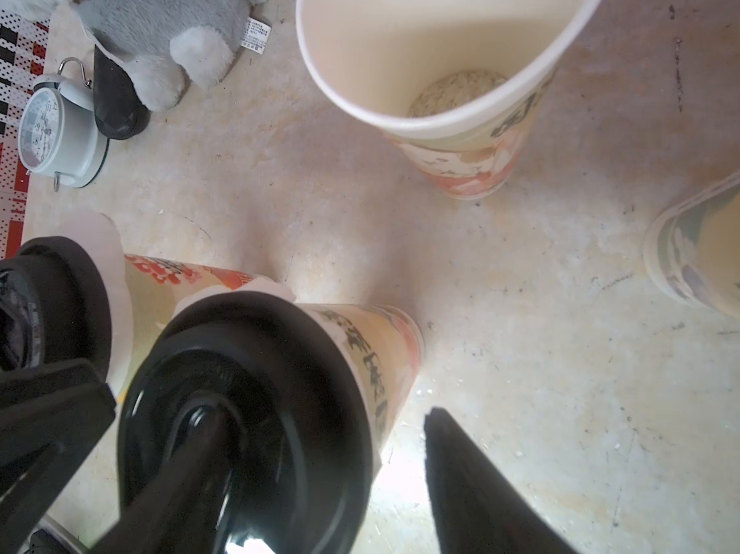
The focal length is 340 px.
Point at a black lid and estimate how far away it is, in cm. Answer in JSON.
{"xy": [241, 356], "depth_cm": 9.0}
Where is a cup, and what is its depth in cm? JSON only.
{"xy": [720, 250], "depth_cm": 12.5}
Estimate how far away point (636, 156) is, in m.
0.21
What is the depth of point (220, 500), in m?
0.09
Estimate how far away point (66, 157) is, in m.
0.42
